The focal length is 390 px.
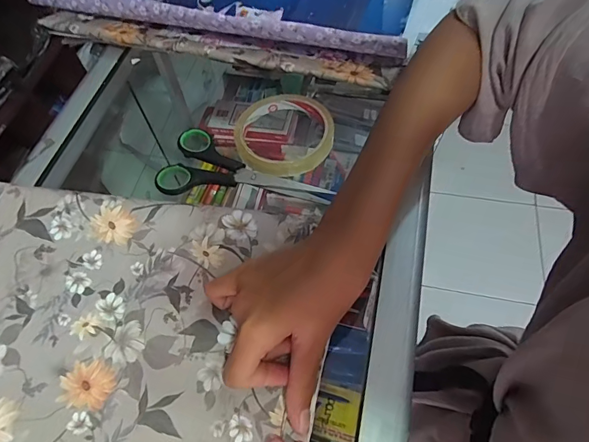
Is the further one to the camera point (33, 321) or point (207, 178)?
point (207, 178)

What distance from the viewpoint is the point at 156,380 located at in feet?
0.820

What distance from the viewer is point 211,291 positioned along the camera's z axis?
0.886 ft

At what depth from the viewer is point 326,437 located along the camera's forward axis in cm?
42.2

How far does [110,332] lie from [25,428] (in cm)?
6.9

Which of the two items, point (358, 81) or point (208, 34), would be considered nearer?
point (358, 81)

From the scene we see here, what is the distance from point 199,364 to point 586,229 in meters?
0.327

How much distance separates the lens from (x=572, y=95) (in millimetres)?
270

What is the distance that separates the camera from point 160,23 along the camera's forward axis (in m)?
0.438

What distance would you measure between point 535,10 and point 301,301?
25.5 centimetres

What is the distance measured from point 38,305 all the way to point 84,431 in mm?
87

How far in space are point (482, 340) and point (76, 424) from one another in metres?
0.400

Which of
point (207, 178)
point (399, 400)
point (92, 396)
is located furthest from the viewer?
point (207, 178)

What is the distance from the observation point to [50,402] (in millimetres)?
227

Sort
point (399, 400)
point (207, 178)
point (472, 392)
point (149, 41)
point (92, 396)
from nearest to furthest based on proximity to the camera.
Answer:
point (92, 396), point (399, 400), point (207, 178), point (472, 392), point (149, 41)

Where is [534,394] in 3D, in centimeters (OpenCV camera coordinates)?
(15.6, 11.3, 27.4)

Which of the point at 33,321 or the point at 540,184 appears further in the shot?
the point at 540,184

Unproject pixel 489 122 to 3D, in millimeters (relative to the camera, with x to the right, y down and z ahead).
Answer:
(158, -80, 340)

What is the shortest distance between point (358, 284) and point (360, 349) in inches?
9.86

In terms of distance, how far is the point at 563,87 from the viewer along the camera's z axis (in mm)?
274

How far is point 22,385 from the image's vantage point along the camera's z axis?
0.228 m

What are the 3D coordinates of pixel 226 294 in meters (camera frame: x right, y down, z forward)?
(-0.048, 0.051, 0.270)

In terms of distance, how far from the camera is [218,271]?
11.43 inches
